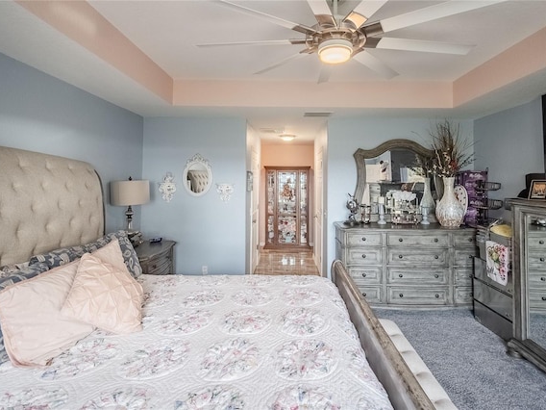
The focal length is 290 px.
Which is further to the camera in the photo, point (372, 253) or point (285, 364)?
point (372, 253)

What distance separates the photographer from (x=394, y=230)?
3.27 metres

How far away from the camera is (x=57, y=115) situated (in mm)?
2383

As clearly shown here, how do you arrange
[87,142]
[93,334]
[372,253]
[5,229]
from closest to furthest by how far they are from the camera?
[93,334] < [5,229] < [87,142] < [372,253]

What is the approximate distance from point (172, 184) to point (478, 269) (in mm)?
3842

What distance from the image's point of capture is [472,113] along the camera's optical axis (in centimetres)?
348

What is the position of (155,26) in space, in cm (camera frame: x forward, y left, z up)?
(222, 89, 135)

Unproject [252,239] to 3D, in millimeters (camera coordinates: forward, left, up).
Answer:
(4731, 331, -559)

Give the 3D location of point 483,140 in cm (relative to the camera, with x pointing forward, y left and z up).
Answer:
(366, -275, 85)

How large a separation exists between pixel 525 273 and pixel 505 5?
2.02m

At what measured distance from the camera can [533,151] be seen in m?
2.87

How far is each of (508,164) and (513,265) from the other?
1.43 metres

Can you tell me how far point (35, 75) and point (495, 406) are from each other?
3958mm

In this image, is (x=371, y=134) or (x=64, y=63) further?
(x=371, y=134)

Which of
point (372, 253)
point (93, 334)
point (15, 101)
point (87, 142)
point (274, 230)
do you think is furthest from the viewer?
point (274, 230)

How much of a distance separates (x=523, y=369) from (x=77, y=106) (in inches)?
171

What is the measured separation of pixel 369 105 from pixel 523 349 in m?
2.72

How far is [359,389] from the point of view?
0.99m

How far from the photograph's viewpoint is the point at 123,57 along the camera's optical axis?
2.35 m

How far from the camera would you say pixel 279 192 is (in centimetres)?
682

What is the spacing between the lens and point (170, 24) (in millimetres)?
2189

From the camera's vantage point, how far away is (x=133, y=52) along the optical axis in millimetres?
2491

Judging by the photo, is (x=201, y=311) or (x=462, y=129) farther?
(x=462, y=129)
